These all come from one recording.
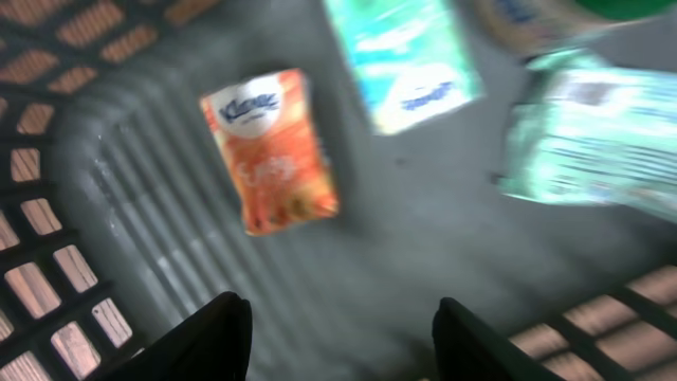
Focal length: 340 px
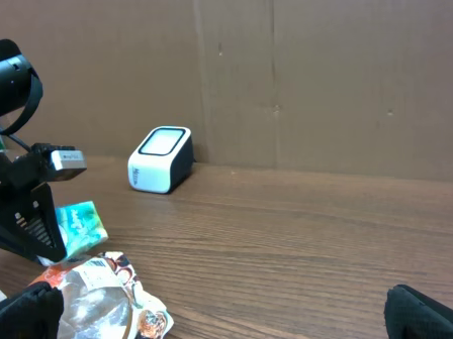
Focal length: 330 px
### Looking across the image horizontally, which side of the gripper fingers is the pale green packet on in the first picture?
right

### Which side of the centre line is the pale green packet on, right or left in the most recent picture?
left

